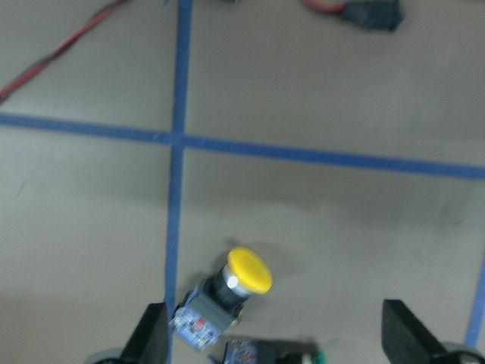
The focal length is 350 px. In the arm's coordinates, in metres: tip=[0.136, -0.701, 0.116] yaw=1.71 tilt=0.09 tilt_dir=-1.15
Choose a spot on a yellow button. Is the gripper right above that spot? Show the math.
Yellow button: at (248, 267)
Spot straight below the gripper: (274, 237)
Error right in the picture ≈ -0.019 m
Error up in the picture ≈ -0.015 m
Picture right, in the arm's axes = (cos(yaw), sin(yaw)) = (cos(1.71), sin(1.71)) = (-0.139, 0.990)
Picture up, in the arm's axes = (-sin(yaw), cos(yaw)) = (-0.990, -0.139)
Move = error right × picture right + error up × picture up = -0.019 × (-0.139, 0.990) + (-0.015) × (-0.990, -0.139) = (0.017, -0.017) m
Target = tip + move = (0.136, -0.701) + (0.017, -0.017) = (0.153, -0.718) m
Length of the move = √(0.017² + (-0.017)²) = 0.024 m
Lined up (within 0.02 m)? 0.024 ≥ 0.02, so no
